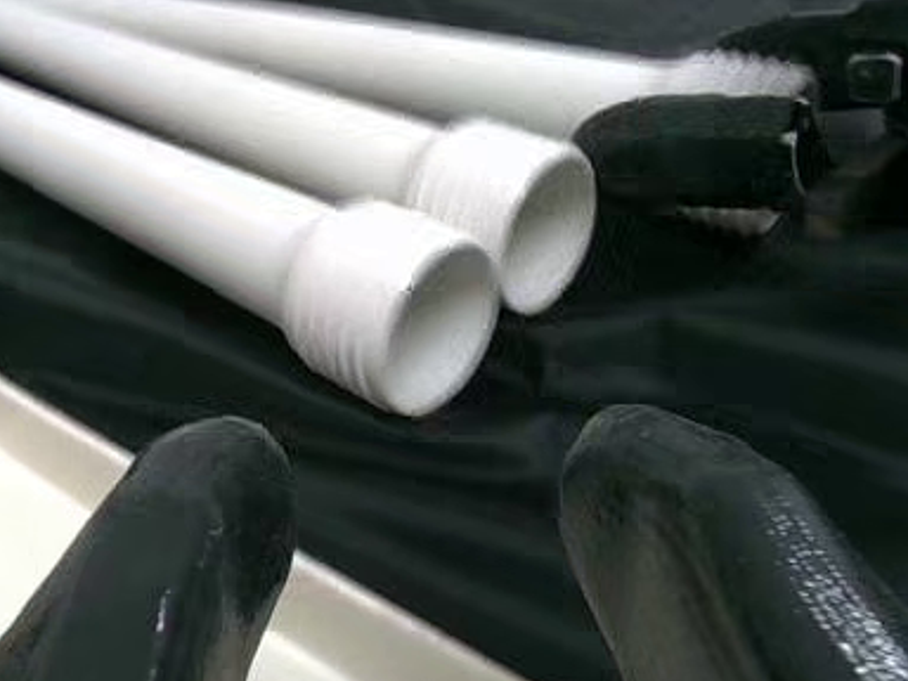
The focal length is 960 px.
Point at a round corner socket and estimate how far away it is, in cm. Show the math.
Location: (391, 296)
Endpoints: (293, 261), (486, 351)
Apparent size = sqrt((486 - 293)**2 + (351 - 261)**2) = 213 px
Actual size ~ 5.1 cm
Depth = focal length * actual size / apparent size = 960 * 5.1 / 213 = 23.0 cm
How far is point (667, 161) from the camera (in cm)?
25.5
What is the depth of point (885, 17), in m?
0.238
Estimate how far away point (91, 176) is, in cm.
28.7
